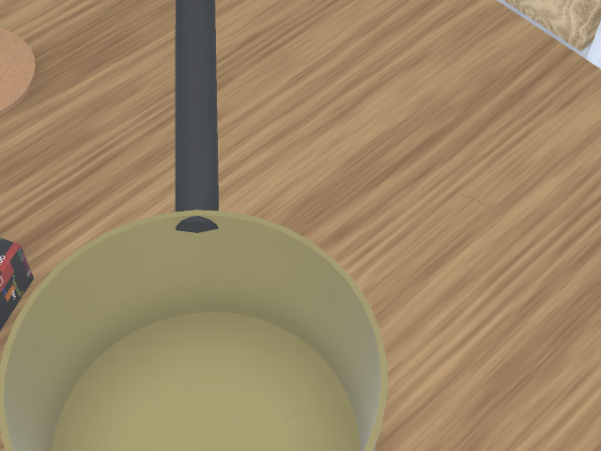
What's the range from the camera to the point at [23, 381]?
(A) 44 centimeters
(B) 30 centimeters
(A)
What's the range from the camera to the point at [191, 39]?
(A) 93 centimeters
(B) 28 centimeters
(C) 51 centimeters
(C)
What's the range from the camera to the point at [175, 405]?
(A) 96 centimeters
(B) 51 centimeters
(C) 180 centimeters
(D) 27 centimeters
(B)
What's the range from the camera to the point at [99, 157]?
(A) 41 centimeters
(B) 89 centimeters
(C) 132 centimeters
(D) 61 centimeters
(D)
What's the range from the camera to the point at [208, 111]?
(A) 49 centimeters
(B) 23 centimeters
(C) 34 centimeters
(D) 16 centimeters
(A)
What's the range from the camera to the point at [515, 204]?
(A) 59 centimeters
(B) 119 centimeters
(A)
How far are the point at [191, 39] and the point at [23, 381] from each other?
(A) 9 centimeters
(B) 14 centimeters
(C) 20 centimeters
(C)
